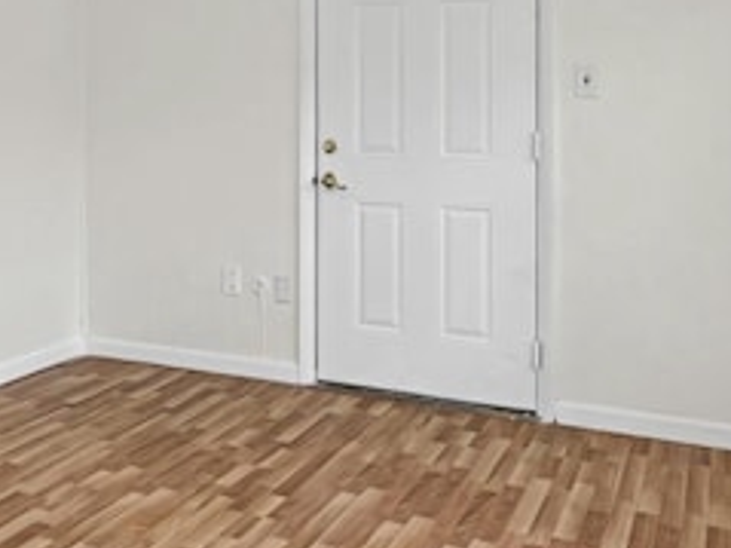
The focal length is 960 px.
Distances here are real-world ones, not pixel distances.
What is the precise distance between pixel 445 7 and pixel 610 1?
65 centimetres

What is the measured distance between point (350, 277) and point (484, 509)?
1374mm

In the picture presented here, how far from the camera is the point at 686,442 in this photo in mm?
3763

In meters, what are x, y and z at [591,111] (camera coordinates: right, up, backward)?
(0.85, 0.63, -3.71)

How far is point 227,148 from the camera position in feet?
14.2

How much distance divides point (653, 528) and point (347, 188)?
182 centimetres

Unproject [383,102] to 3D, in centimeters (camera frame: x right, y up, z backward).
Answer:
(7, 74, -403)

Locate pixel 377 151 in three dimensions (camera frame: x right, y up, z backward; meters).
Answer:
(0.04, 0.53, -4.08)

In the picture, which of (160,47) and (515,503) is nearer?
(515,503)

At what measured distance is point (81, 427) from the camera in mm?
3707

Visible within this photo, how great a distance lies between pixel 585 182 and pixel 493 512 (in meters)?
1.34

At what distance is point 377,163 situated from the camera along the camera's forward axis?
13.4ft

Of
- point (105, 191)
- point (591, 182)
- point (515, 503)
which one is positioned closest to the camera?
point (515, 503)

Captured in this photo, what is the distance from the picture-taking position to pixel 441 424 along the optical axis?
12.8ft

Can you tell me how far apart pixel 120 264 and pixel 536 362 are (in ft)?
6.64

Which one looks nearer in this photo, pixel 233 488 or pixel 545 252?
pixel 233 488

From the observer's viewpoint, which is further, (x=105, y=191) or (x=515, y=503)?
(x=105, y=191)

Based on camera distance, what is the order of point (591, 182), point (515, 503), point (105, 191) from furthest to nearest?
point (105, 191)
point (591, 182)
point (515, 503)

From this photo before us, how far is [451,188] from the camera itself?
13.0 ft

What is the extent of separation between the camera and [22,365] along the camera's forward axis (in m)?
4.33

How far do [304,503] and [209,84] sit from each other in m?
2.05

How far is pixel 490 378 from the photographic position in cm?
403

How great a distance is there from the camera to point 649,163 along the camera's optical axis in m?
3.66
